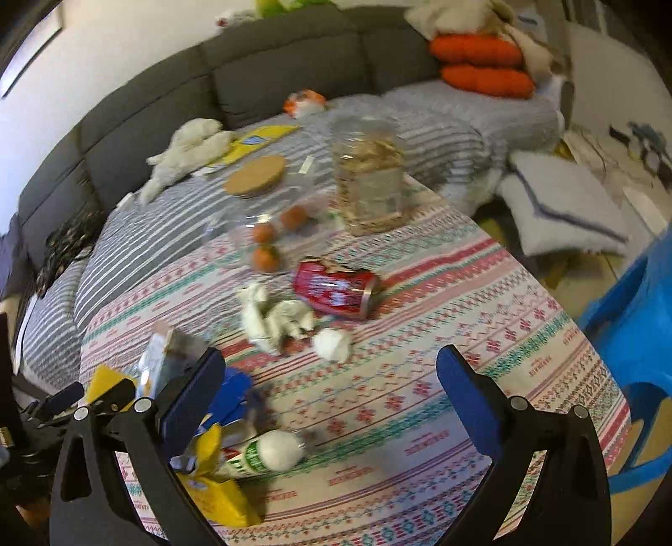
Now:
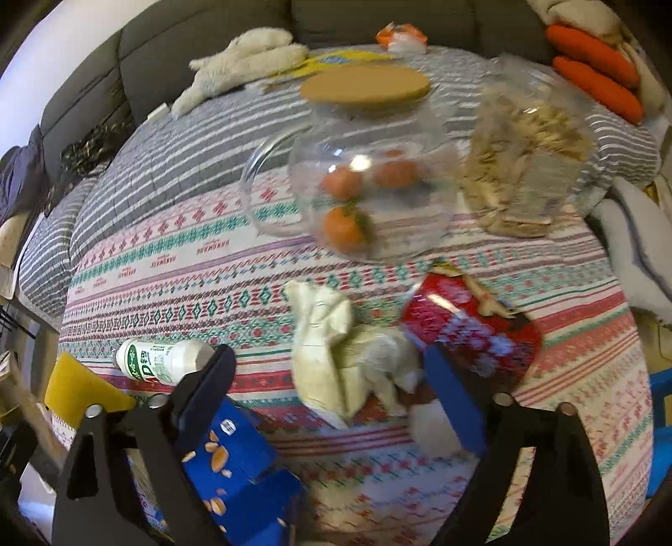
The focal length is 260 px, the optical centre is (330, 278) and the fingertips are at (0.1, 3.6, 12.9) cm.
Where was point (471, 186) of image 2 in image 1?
[342, 211]
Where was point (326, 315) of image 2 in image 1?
[253, 295]
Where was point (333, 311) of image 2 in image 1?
[257, 292]
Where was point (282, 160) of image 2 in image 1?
[224, 229]
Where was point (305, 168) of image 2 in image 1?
[238, 230]
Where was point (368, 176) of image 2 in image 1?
[278, 225]
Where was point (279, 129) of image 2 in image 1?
[223, 207]
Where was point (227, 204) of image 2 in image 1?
[197, 262]
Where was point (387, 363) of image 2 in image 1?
[288, 311]
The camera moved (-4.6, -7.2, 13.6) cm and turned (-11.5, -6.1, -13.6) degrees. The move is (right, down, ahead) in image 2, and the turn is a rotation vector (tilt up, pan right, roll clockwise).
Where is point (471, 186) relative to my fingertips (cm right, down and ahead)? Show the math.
Match in image 1: (342, 211)
Lens distortion: too large to triangulate
Depth by eye ≈ 20.8 cm
Right of the camera ≈ 13.2 cm
Down from the camera ≈ -8.6 cm
Offset = (right, down, depth) - fingertips = (13.2, -8.6, 20.8) - (0.1, 3.6, 12.9) = (13.1, -12.2, 7.9) cm
Between the fingers? no
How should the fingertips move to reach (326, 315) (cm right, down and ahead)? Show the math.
Match in image 1: (253, 295)
Lens distortion: small
With the camera's turn undone = (253, 295) rotated by (11.5, 6.1, 13.6) degrees = (286, 228)
Disparity in y = 228 - 315 = -87 px
Pixels from centre = 228 - 278 = -50 px
Depth = (focal length * move down - pixels from centre * move ahead) / disparity = (260 * (-7.2) - (-50) * 13.6) / (-87) = (-1872 - (-680)) / (-87) = -1192 / (-87) = 13.7 cm
Right of the camera = (x - centre x) * depth / focal length = (326 - 330) * 13.7 / 260 = -0.2 cm
Down from the camera = (y - centre y) * depth / focal length = (315 - 278) * 13.7 / 260 = 1.9 cm
Offset = (right, down, depth) - fingertips = (-0.2, 1.9, 13.7) - (0.1, 3.6, 12.9) = (-0.3, -1.7, 0.8) cm
Between the fingers? maybe
